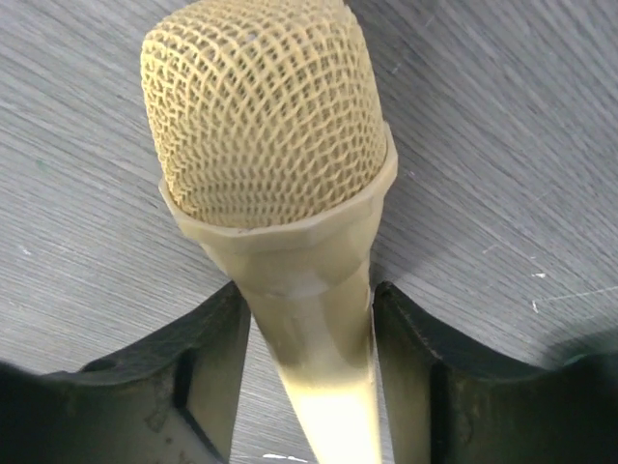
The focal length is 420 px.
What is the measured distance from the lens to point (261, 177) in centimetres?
8.3

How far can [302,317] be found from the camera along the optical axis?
11.1 cm

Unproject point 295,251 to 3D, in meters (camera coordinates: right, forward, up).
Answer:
(-0.003, 0.092, -0.004)

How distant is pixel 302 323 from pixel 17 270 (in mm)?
103

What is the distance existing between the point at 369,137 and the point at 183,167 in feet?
0.127

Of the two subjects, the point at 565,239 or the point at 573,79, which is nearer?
the point at 573,79

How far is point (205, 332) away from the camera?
94 millimetres

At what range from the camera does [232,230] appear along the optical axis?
0.290ft

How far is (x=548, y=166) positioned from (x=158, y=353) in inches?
4.51

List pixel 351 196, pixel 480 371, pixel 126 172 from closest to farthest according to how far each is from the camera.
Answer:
pixel 480 371
pixel 351 196
pixel 126 172

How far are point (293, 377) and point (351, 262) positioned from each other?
5.4 cm

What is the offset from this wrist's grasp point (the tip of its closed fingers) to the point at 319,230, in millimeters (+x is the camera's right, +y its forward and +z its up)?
(1, -61, 20)

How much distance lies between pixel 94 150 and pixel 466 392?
0.109 metres

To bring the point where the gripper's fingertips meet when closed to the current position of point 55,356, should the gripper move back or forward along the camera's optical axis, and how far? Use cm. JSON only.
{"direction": "forward", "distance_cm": 2.6}

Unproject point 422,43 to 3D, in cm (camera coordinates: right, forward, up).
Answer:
(2.7, 9.8, 4.4)

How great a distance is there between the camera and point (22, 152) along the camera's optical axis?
0.378 ft

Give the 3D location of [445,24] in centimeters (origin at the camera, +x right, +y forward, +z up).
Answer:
(3.2, 9.6, 4.8)

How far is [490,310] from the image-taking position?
0.160 meters

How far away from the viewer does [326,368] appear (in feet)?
0.423

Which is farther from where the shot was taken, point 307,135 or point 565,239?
point 565,239

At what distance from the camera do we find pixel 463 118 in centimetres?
11.0

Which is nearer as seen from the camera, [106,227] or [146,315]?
[106,227]

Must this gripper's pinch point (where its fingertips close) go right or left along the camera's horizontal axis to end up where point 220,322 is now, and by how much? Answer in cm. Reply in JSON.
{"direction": "left", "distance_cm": 2.2}

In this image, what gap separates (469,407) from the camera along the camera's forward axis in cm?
5.3

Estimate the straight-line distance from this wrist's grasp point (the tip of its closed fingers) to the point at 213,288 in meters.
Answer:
0.035

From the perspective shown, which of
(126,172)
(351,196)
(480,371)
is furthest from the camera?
(126,172)

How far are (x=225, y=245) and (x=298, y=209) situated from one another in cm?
1.8
